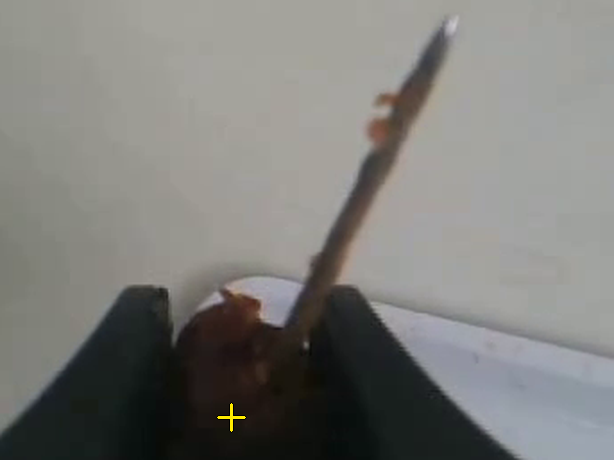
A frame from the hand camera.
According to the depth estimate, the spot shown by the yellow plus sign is 10.0 cm from the camera.
